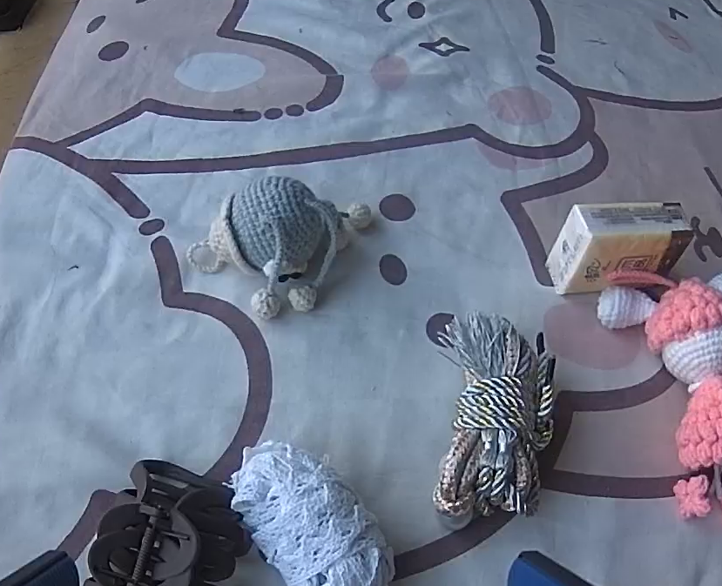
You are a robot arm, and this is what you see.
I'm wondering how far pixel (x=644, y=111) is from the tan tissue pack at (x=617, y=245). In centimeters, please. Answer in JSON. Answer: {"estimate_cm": 20.1}
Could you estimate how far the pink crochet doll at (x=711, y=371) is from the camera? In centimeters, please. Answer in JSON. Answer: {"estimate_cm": 31.4}
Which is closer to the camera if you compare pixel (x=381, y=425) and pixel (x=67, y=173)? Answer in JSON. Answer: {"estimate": "pixel (x=381, y=425)"}
